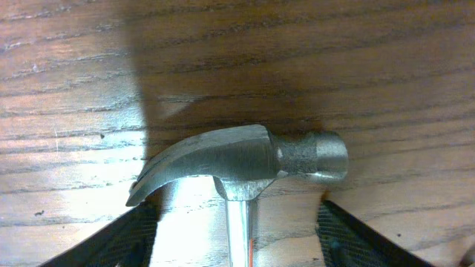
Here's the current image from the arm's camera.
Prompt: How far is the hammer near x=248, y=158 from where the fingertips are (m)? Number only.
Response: 0.038

